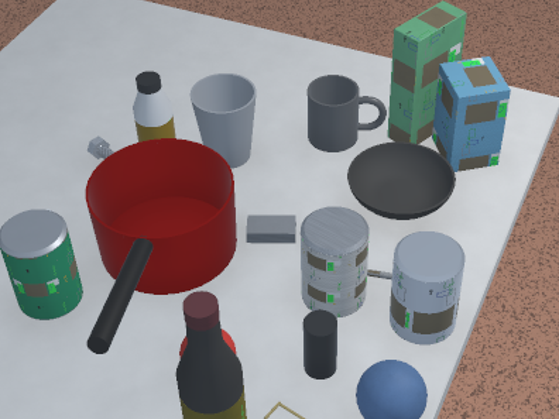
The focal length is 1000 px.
Q: Range to the cup near (226, 126)? (Unit: feet) Digits only.
A: 4.1
Q: What distance is the block near (271, 229) from the camera at? (Unit: feet) Digits only.
A: 3.9
Q: I'd like the distance from the camera to the can near (41, 264). (Unit: feet) Digits only.
A: 3.5
Q: The ball near (391, 395) or the surface at (462, 79): which one is farther away from the camera?
A: surface at (462, 79)
Q: Depth estimate for the surface at (465, 184), please. (Unit: feet) Digits only.
A: 4.2
Q: Tell me the distance from the viewpoint to the surface at (445, 299). (Unit: feet) Digits only.
A: 3.4
Q: Of the surface at (393, 305) and the surface at (383, 162), which has the smaller depth?
A: surface at (393, 305)
